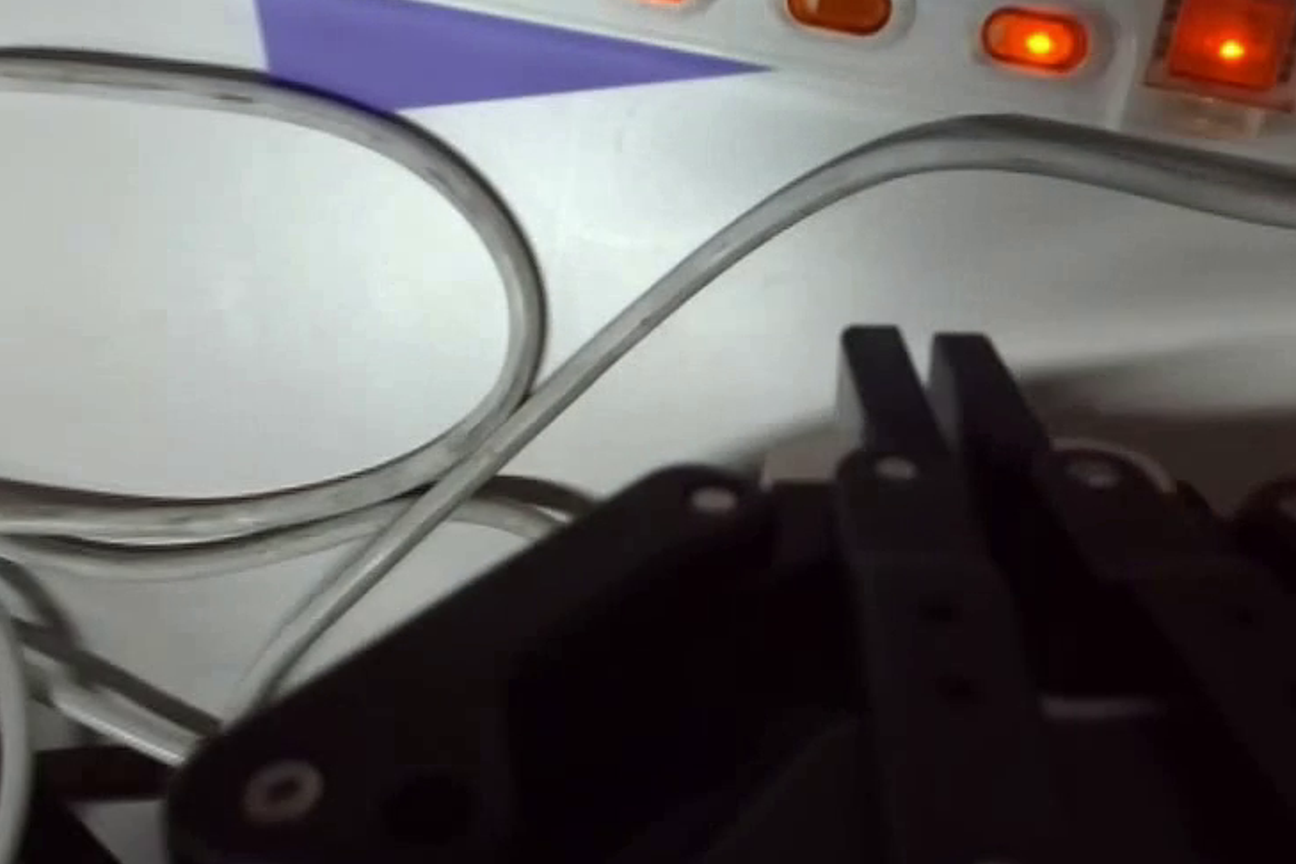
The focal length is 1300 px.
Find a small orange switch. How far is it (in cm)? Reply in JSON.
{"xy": [1227, 32], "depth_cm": 27.1}
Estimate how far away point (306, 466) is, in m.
0.365
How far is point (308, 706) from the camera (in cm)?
9.2
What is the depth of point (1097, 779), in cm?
8.9
